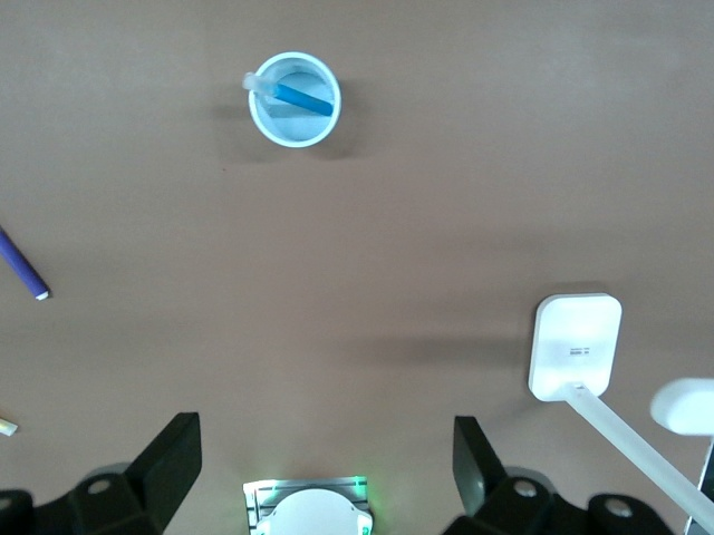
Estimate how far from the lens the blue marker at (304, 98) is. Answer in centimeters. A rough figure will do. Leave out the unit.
48
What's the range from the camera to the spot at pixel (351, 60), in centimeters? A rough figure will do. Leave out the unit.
51
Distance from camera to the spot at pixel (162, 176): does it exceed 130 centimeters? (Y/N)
N
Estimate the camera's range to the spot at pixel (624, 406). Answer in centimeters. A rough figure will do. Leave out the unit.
68
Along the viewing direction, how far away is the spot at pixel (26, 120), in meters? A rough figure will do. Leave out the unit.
0.51
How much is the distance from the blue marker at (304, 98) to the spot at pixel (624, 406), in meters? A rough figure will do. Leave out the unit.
0.66
